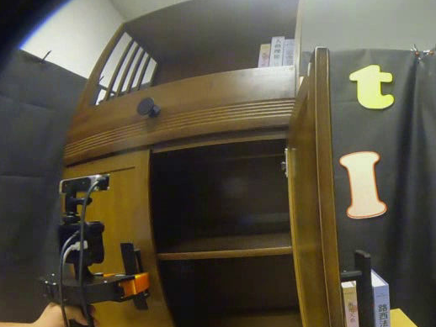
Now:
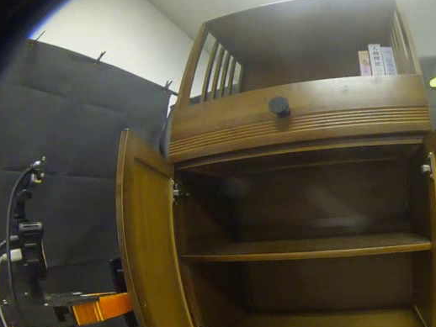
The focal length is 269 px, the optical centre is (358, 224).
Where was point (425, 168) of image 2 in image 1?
[282, 165]
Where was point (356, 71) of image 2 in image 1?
[254, 64]
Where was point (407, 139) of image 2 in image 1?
[268, 135]
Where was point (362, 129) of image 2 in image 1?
[222, 126]
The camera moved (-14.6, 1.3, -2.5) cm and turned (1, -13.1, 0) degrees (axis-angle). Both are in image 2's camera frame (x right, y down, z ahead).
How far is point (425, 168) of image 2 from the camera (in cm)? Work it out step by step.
Match in image 1: (282, 165)
Lens distortion: too large to triangulate
Depth ≈ 47.1 cm
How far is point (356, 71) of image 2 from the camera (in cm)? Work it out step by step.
Match in image 1: (254, 64)
Lens distortion: too large to triangulate
Depth ≈ 77.4 cm
